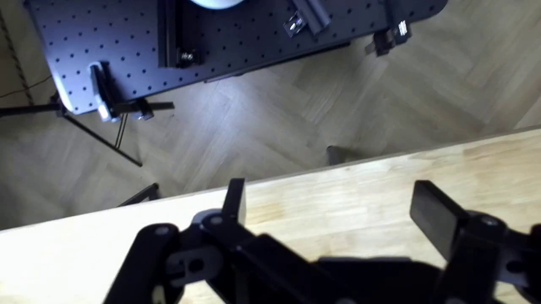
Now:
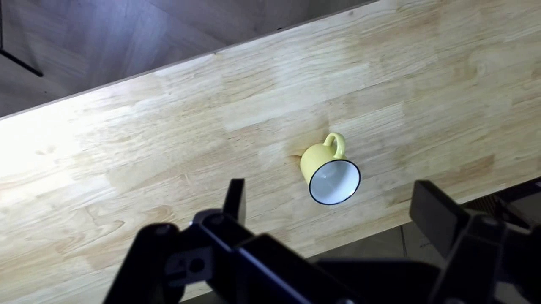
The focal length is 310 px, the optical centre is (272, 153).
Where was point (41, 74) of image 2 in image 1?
[141, 165]
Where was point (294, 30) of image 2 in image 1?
[299, 178]
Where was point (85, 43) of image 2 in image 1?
[175, 146]
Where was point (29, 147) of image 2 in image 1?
[101, 239]
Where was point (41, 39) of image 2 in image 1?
[146, 141]
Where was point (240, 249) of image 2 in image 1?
on the gripper
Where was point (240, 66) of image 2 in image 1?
[254, 201]
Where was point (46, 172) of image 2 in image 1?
[107, 259]
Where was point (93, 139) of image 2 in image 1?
hidden
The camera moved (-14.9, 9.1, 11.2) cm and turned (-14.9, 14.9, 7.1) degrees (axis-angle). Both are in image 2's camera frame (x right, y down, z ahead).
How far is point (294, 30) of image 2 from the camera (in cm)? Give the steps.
In image 1: (299, 178)
Lens distortion: small
Corrected for the turn = (299, 178) rotated by (14.9, -14.9, -7.1) degrees = (215, 98)
Disparity in x = 215 − 294 = -79 px
Pixels from centre = 215 − 272 = -57 px
Depth = (focal length × move right − pixels from centre × move ahead) ÷ disparity = (310 × (-14.9) − (-57) × 11.2) ÷ (-79) = (-4619 − (-638.4)) ÷ (-79) = -3980.6 ÷ (-79) = 50.4 cm
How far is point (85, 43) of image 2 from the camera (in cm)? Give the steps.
In image 1: (175, 146)
Lens distortion: small
Corrected for the turn = (175, 146) rotated by (14.9, -14.9, -7.1) degrees = (64, 76)
Disparity in y = 76 − 43 = 33 px
Pixels from centre = 76 − 153 = -77 px
Depth = (focal length × move down − pixels from centre × move ahead) ÷ disparity = (310 × 9.1 − (-77) × 11.2) ÷ 33 = (2821 − (-862.4)) ÷ 33 = 3683.4 ÷ 33 = 111.6 cm
